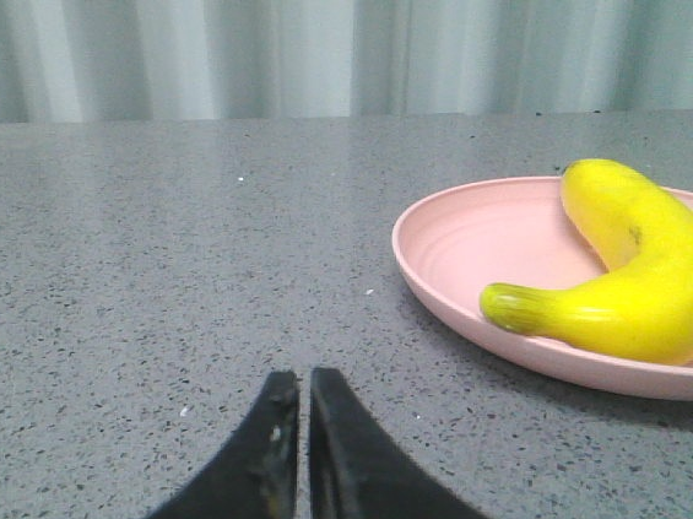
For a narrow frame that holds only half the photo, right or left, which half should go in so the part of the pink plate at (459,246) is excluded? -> left
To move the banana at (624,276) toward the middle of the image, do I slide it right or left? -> left
